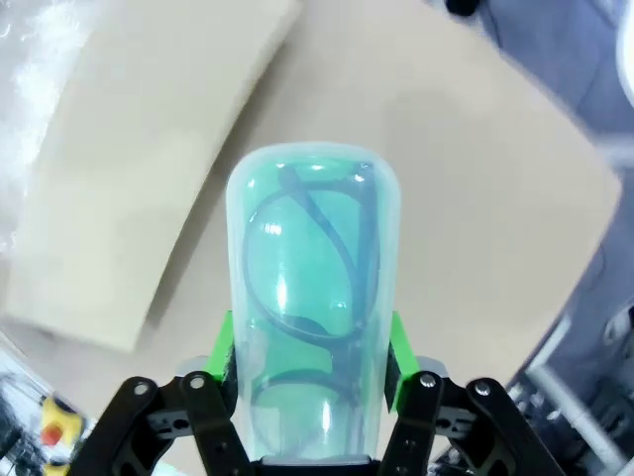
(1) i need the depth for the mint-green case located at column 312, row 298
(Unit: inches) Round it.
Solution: 5 inches.
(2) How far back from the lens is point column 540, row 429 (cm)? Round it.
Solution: 139 centimetres.
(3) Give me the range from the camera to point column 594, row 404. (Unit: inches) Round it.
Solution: 54 inches.
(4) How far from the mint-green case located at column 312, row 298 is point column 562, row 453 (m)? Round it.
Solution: 2.26 metres.
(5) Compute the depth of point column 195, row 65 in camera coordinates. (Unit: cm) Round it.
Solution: 22 centimetres.
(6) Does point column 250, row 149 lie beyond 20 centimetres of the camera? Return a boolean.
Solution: True
